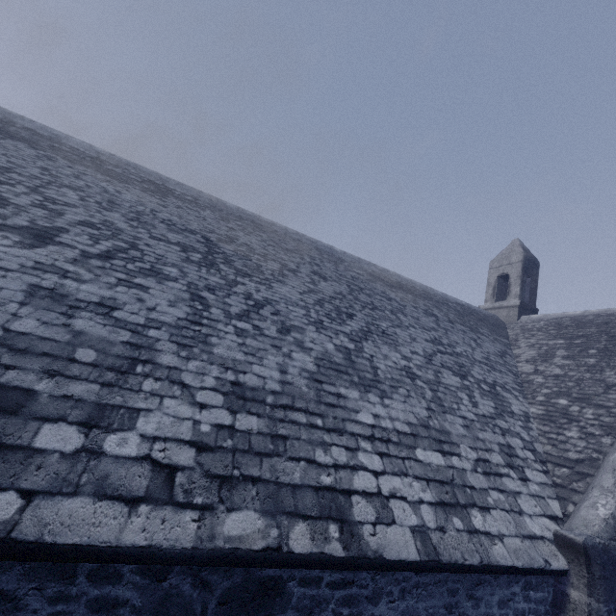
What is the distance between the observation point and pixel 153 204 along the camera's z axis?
25.3ft

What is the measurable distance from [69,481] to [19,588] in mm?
719

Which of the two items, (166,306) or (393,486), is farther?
(166,306)

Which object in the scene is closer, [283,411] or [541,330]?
[283,411]

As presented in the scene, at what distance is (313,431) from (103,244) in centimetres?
471

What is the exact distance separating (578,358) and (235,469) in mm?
9987

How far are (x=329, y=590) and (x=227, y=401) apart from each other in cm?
225

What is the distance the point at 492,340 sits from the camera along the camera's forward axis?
1066 centimetres

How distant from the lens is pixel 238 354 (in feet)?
15.2

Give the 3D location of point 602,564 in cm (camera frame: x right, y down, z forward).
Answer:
(395, 345, 414)

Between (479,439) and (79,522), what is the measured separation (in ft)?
19.8

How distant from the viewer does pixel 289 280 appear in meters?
7.44

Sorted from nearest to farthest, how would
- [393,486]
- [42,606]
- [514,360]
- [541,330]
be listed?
[42,606]
[393,486]
[514,360]
[541,330]

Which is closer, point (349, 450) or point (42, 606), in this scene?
point (42, 606)

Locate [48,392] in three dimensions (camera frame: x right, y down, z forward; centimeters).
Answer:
(-257, 83, 305)

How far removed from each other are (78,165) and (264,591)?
9.54 meters

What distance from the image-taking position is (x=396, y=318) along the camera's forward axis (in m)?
8.42

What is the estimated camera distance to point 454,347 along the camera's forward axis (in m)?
8.62

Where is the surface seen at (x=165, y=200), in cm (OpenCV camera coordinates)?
(-382, -287, 824)

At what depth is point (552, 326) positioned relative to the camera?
36.4 ft

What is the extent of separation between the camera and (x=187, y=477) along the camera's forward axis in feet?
9.86

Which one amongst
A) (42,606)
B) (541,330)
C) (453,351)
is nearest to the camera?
(42,606)

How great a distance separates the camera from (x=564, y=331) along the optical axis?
10.4 meters
